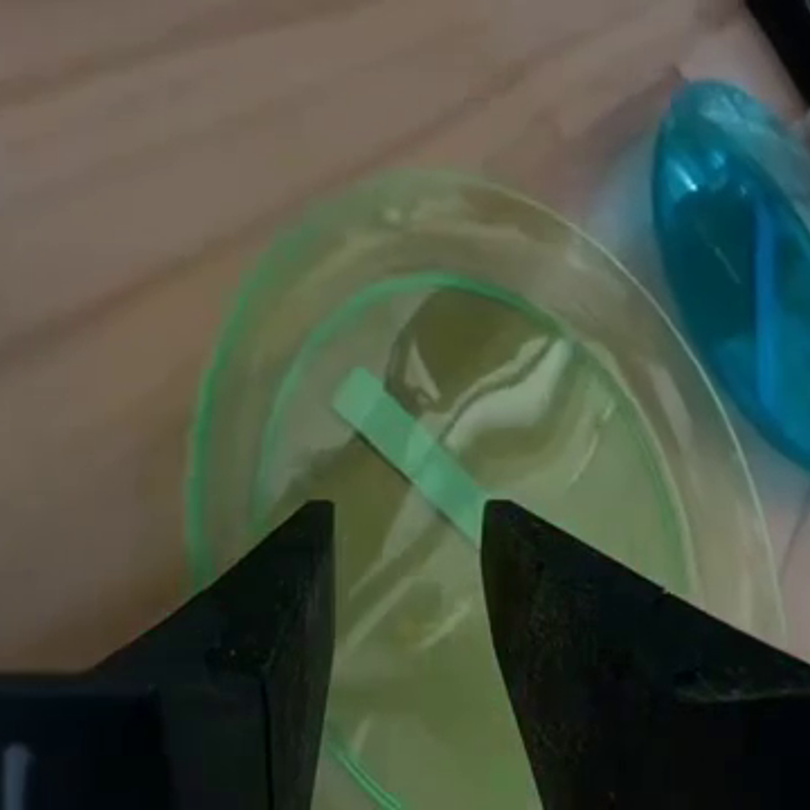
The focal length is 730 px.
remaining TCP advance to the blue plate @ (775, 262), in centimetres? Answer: Estimated 18.0 cm.
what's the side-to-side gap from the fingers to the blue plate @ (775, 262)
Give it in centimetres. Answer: Looks like 14.9 cm right.
